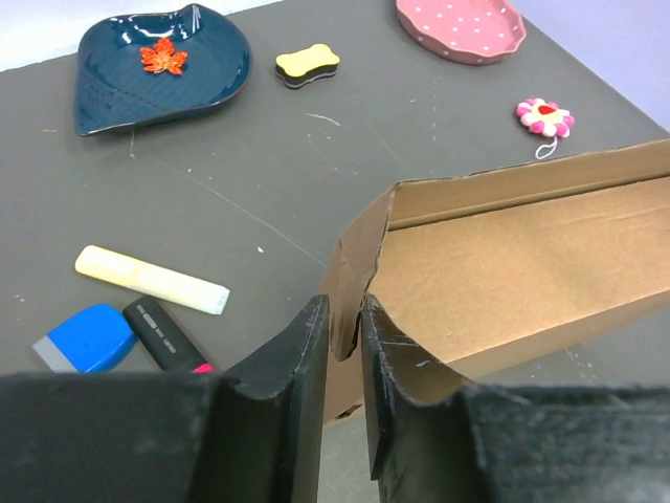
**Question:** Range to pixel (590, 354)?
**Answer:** Approx. 37.8 cm

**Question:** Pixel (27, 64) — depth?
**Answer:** Approx. 40.9 cm

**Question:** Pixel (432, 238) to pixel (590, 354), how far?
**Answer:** Approx. 27.2 cm

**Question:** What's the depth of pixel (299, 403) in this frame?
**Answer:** Approx. 6.5 cm

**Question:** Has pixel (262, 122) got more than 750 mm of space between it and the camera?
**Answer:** No

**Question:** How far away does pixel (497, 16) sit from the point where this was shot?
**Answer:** Approx. 61.5 cm

